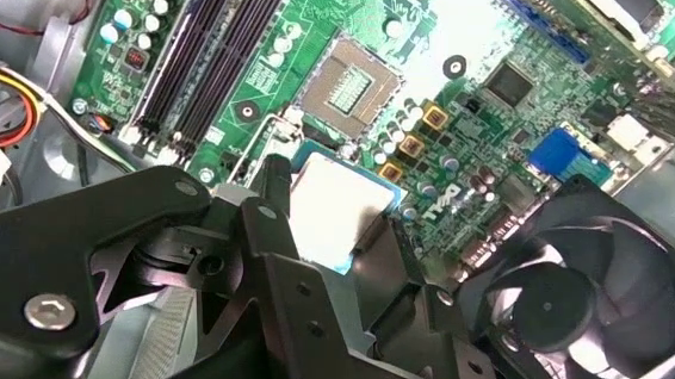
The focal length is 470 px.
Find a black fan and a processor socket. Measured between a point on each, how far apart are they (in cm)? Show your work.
Black fan: pixel (575, 304), depth ≈ 18.0 cm
Processor socket: pixel (351, 84), depth ≈ 23.4 cm
Difference across the image ≈ 13.0 cm
Depth difference = 23.4 - 18.0 = 5.4 cm
Total distance = √(difference across the image² + depth difference²) = √(13.0² + 5.4²) = 14.1 cm
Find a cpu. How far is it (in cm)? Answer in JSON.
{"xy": [339, 203], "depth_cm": 15.1}
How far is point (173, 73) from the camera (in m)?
0.225
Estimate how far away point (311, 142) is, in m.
0.143
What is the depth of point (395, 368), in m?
0.095
